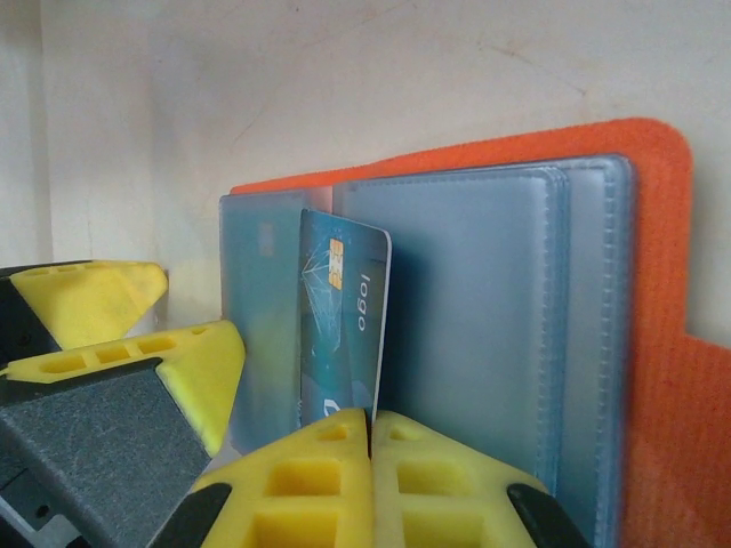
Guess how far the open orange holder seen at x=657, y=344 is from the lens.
The depth is 6.4 centimetres.
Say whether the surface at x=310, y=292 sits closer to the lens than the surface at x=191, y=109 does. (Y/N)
Y
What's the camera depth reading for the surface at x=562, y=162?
The camera is 7.0 centimetres from the surface at x=562, y=162.
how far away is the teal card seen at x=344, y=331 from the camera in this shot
It's about 10.3 centimetres away.
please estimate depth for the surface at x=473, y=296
Estimated at 8.2 centimetres.
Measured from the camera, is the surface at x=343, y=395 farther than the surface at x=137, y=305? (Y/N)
N
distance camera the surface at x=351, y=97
Close to 11.9 centimetres.
